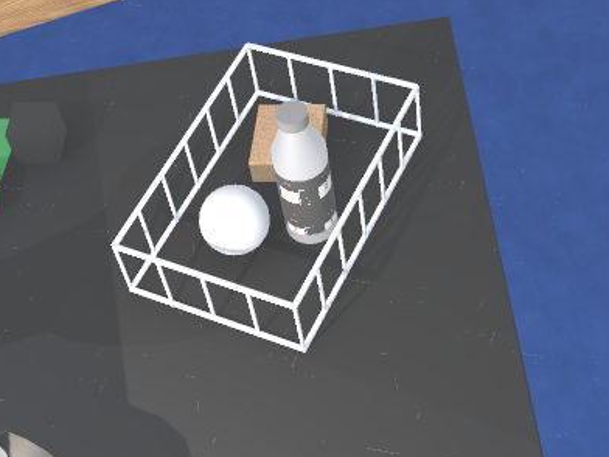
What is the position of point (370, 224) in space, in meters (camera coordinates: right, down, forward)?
(0.067, -0.004, 1.229)

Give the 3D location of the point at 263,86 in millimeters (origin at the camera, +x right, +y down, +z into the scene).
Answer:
(-47, -162, 1377)

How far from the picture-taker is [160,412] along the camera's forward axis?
113.0 centimetres

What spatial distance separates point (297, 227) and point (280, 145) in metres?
0.112

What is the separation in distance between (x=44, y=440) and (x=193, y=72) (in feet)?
1.606

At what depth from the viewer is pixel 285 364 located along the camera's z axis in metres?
1.147

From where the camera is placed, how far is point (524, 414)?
42.75 inches

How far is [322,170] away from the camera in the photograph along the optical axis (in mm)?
1156

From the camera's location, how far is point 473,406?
3.597ft

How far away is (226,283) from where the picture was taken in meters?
1.115

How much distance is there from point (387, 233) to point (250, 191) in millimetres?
147

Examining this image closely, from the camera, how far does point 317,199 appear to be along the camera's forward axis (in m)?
1.180

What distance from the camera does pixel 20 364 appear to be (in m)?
1.183
